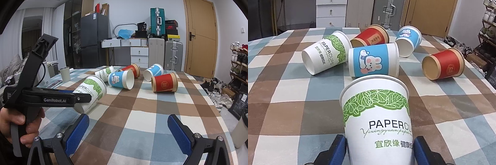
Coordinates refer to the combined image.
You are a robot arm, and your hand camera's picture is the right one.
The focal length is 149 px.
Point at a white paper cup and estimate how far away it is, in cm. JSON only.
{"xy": [377, 124], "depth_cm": 10.4}
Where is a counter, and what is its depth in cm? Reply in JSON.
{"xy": [263, 122], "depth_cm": 16.2}
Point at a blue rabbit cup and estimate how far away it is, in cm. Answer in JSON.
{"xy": [374, 63], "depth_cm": 23.9}
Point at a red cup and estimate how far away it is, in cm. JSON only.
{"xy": [444, 64], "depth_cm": 28.4}
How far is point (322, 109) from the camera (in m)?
0.204
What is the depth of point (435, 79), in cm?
30.5
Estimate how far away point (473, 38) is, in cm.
201.9
